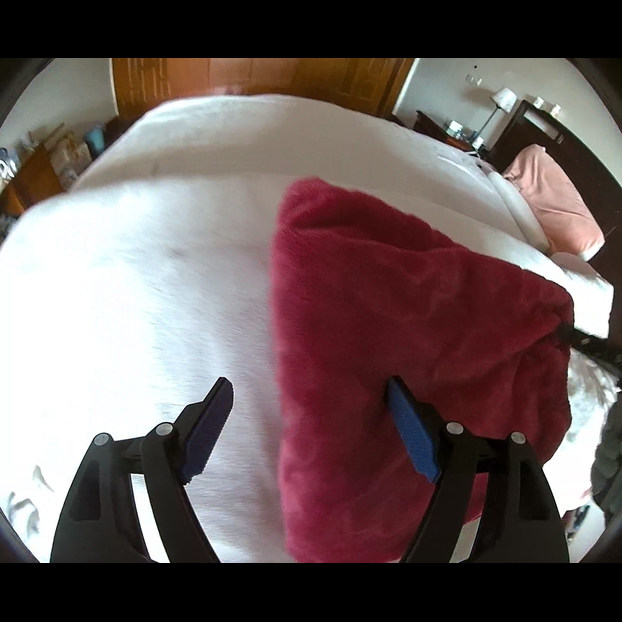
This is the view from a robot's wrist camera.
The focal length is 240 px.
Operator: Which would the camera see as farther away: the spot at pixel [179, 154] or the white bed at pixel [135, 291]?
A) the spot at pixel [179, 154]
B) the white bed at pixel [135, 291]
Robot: A
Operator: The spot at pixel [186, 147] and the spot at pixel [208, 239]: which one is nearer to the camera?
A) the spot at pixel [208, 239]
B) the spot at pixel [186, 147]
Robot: A
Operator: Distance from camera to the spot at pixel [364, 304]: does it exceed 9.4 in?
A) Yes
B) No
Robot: B
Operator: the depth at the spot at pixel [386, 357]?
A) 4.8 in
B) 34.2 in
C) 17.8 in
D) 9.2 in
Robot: A
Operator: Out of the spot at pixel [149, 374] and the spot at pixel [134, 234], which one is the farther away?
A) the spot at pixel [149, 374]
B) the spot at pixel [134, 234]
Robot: B
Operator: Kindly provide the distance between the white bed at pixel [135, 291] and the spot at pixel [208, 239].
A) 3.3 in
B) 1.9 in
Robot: A
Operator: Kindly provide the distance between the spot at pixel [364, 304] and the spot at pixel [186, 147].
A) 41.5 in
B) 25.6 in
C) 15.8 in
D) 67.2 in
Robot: B
